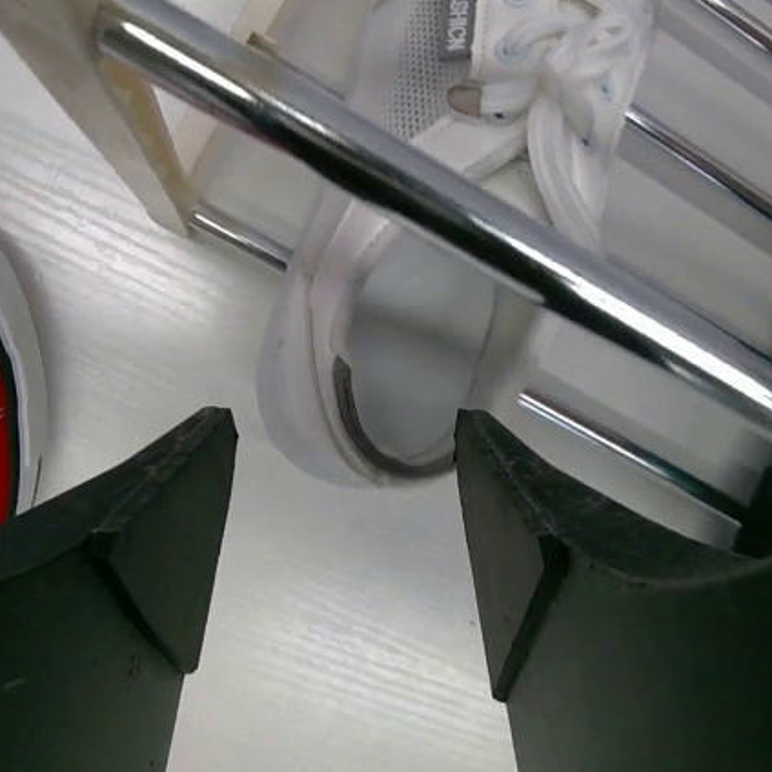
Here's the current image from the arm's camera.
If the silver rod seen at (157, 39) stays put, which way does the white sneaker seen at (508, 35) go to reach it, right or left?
Left.
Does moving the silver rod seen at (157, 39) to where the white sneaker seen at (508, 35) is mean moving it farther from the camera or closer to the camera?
Farther.
